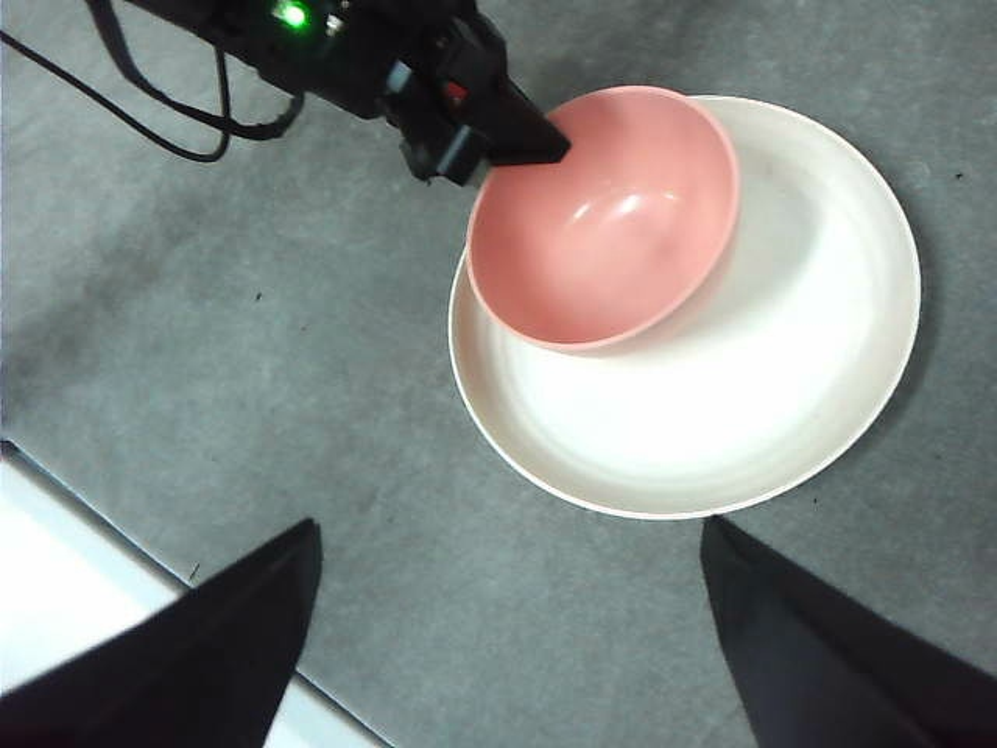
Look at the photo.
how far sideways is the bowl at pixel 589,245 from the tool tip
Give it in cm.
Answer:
3.7 cm to the right.
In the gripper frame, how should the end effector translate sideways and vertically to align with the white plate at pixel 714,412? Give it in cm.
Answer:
8.8 cm to the right; 5.5 cm down.
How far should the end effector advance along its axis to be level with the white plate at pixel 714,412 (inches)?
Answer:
Approx. 6.9 in.
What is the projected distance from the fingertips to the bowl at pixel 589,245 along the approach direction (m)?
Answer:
Approx. 0.233 m.
